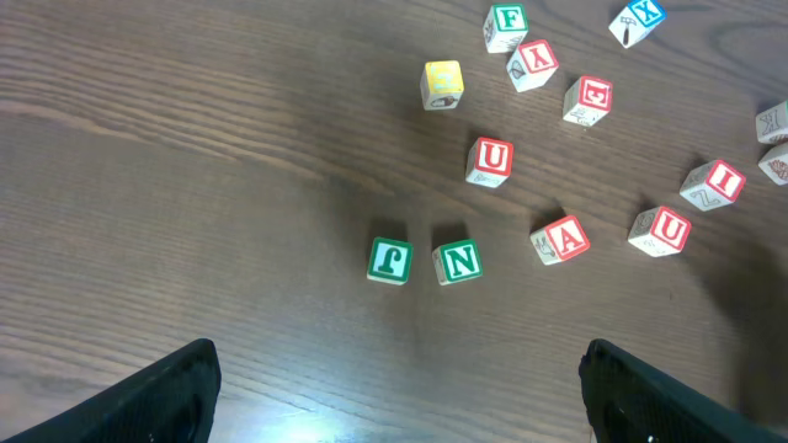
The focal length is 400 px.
What sign is the block at (712,186)'s horizontal offset from centre if rightward counts as positive, positive or negative? Format: JSON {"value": "positive"}
Panning a tight window horizontally from the yellow-topped cube at (441,84) toward the block at (712,186): is that a pan to the left or right? Format: JSON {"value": "right"}
